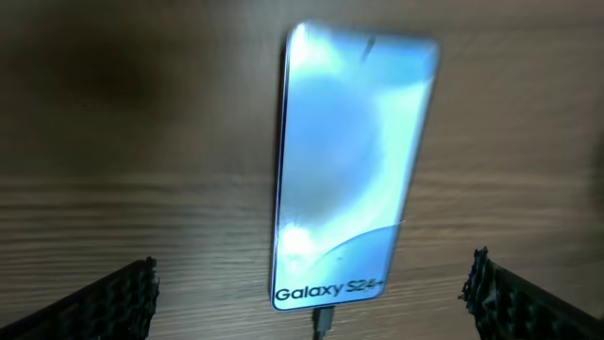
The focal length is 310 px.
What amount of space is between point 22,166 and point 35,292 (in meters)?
0.068

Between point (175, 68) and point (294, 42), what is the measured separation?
53mm

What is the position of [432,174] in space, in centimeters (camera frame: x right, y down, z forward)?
(8.0, 0.2, 18.9)

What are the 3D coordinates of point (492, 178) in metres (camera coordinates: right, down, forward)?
(0.126, 0.006, 0.203)

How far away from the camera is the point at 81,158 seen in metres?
0.135

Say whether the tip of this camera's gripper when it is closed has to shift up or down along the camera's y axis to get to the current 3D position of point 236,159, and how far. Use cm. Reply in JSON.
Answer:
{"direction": "up", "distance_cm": 3.9}

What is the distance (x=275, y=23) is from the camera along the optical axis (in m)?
0.135

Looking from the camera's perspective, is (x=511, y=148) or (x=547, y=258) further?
(x=547, y=258)

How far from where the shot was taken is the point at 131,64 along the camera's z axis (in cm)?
12.7

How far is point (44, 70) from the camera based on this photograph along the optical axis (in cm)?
12.0

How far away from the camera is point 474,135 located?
18.6 cm

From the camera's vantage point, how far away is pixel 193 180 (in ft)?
0.500

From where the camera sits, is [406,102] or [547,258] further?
[547,258]

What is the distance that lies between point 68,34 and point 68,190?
0.067 m

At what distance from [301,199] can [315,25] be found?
85 millimetres

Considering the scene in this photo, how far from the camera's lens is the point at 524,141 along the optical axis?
0.198 metres

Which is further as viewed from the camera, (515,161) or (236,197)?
(515,161)

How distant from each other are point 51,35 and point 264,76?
83 millimetres

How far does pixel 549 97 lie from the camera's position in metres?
0.189

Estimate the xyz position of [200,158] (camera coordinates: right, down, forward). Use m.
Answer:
(-0.050, -0.006, 0.149)

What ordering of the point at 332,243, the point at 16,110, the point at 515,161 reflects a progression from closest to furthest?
the point at 16,110 < the point at 332,243 < the point at 515,161

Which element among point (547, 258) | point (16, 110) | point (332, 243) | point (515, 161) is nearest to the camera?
point (16, 110)

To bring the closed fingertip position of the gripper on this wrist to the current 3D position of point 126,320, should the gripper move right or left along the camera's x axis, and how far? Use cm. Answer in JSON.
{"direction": "left", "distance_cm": 4.6}

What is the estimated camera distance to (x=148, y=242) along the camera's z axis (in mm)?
158

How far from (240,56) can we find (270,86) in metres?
0.019

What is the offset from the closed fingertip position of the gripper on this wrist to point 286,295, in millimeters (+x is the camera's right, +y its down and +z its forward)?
(-9, 42, 91)

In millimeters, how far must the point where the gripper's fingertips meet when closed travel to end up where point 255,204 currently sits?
76
